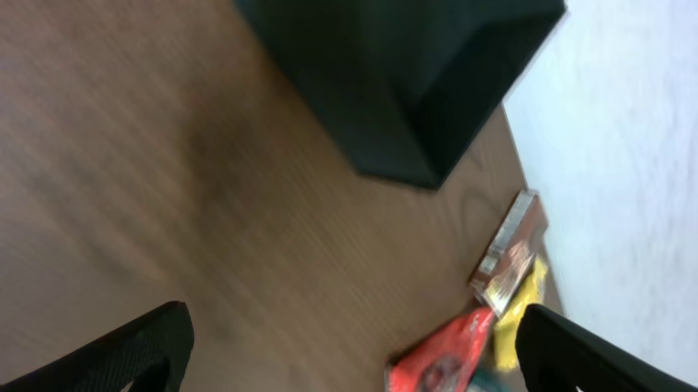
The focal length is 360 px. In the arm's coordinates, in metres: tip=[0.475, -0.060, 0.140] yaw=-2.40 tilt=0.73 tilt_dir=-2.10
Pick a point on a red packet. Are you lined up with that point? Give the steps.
Red packet: pixel (434, 369)
Going straight down, the gripper lands at: (185, 204)
Gap right in the image ≈ 0.216 m
Gap up in the image ≈ -0.213 m
Image right, in the arm's axes = (cos(yaw), sin(yaw)) = (cos(-2.40), sin(-2.40)) = (-0.737, -0.675)
Image up, in the arm's axes = (-sin(yaw), cos(yaw)) = (0.675, -0.737)
Move = gap right × image right + gap up × image up = 0.216 × (-0.737, -0.675) + (-0.213) × (0.675, -0.737) = (-0.303, 0.011) m
Goal = tip + move = (0.475, -0.060) + (-0.303, 0.011) = (0.172, -0.049) m
Distance to move = √((-0.303)² + 0.011²) = 0.303 m
Lined up (within 0.02 m)? 0.303 ≥ 0.02, so no
